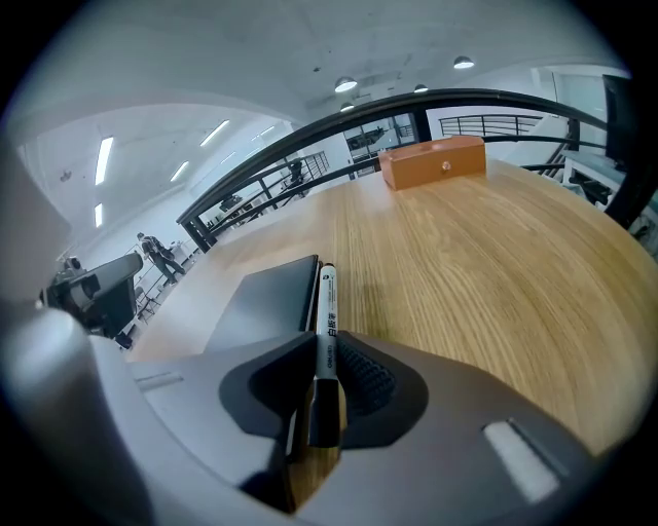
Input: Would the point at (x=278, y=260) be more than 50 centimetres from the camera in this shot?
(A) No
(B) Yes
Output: (A)
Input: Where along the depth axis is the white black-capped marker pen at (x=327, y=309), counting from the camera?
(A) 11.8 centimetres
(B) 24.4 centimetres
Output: (A)
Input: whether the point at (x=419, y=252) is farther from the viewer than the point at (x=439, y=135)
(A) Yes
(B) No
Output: (B)
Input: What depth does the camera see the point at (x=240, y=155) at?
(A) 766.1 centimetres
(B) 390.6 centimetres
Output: (B)
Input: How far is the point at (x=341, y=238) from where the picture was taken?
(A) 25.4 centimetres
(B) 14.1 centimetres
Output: (A)
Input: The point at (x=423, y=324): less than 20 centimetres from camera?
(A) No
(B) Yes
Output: (B)
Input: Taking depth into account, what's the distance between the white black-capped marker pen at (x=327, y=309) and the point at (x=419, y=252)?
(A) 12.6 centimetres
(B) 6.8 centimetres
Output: (A)
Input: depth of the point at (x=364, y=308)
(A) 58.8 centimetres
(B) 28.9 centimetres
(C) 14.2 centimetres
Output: (C)
